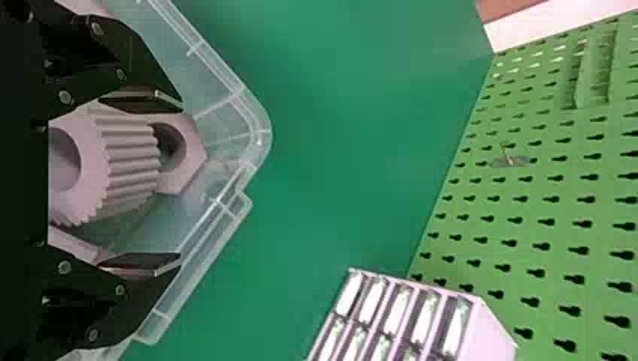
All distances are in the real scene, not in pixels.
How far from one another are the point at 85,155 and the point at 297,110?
31.3cm

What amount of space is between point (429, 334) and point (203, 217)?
312mm

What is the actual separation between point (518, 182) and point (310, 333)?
0.495 m

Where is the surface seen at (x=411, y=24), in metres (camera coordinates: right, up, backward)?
(0.200, 0.350, -0.711)

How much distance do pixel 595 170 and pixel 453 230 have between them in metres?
0.263

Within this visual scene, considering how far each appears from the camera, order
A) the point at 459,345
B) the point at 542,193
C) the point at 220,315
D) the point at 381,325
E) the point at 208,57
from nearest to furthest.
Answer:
1. the point at 208,57
2. the point at 459,345
3. the point at 220,315
4. the point at 381,325
5. the point at 542,193

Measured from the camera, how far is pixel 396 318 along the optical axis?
0.442 m

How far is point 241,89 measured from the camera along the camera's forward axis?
0.926 ft

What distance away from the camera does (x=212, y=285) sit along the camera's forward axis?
0.406 m

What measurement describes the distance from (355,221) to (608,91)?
58.8 cm

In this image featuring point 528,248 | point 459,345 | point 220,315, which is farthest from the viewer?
point 528,248

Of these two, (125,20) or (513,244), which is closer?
(125,20)

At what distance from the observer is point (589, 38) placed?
2.552ft

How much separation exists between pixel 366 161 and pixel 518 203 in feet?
1.000

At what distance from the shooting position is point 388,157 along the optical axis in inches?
25.33

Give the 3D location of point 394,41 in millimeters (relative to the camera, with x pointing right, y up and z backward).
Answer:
(154, 295, -669)

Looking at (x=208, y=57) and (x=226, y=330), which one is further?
(x=226, y=330)

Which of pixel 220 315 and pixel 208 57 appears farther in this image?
pixel 220 315

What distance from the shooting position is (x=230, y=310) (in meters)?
0.419

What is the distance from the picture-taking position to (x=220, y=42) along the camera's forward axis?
1.401 ft

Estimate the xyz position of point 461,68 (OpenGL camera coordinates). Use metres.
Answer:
(0.368, 0.302, -0.846)

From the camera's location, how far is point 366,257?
0.589 meters

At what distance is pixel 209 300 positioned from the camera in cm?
40.2
